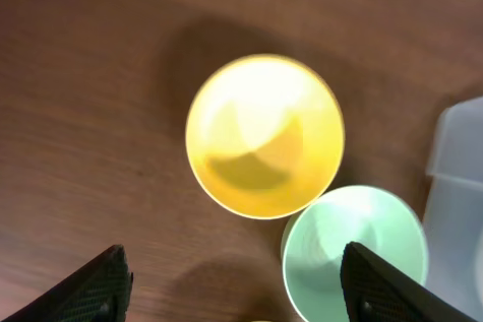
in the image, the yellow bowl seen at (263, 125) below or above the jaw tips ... above
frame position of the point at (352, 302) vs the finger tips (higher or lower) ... lower
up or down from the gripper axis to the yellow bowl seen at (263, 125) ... down
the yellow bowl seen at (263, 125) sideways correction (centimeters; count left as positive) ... -2.2
